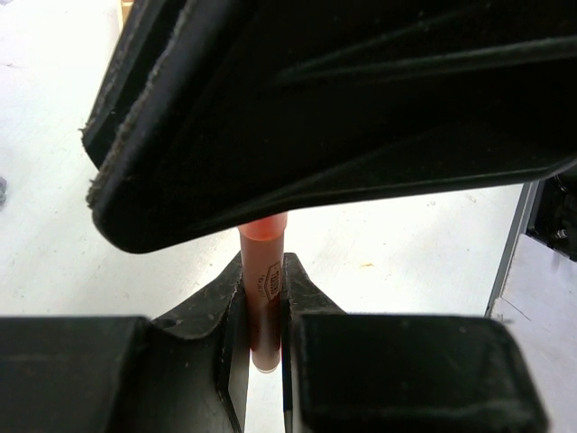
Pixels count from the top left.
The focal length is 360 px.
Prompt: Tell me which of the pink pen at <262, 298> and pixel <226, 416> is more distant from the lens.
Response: pink pen at <262, 298>

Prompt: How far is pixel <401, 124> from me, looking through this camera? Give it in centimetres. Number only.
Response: 6.8

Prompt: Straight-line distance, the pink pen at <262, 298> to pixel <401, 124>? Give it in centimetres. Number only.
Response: 6.3

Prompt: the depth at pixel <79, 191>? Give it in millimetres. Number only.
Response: 384

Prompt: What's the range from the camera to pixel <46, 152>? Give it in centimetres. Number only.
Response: 39.3

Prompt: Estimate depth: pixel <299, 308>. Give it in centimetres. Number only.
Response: 8.6

